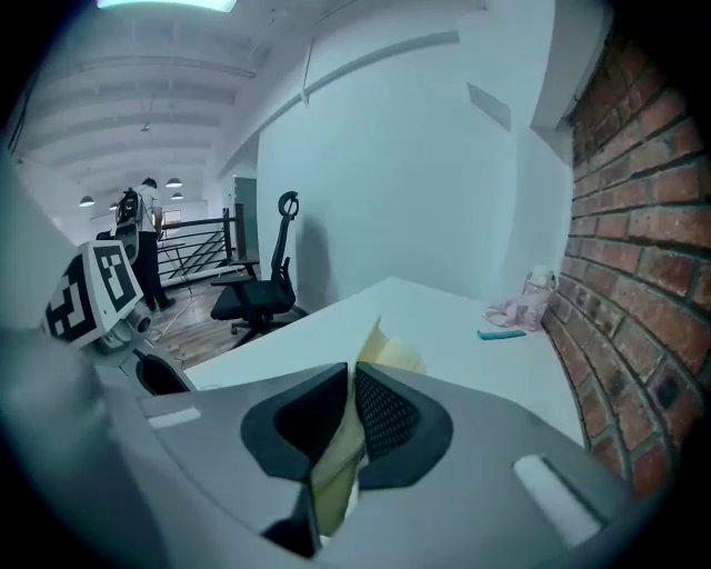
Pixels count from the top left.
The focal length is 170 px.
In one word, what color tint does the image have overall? Bluish
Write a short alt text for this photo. A gripper holds something yellow over a white table in a room with a brick wall on one side.
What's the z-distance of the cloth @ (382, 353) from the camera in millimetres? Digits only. 120
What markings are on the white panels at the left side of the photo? Black and white square marker patterns
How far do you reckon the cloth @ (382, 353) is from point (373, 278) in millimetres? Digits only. 869
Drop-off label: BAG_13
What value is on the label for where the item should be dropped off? The drop-off label reads BAG_13.
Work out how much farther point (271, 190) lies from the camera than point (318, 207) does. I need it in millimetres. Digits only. 402
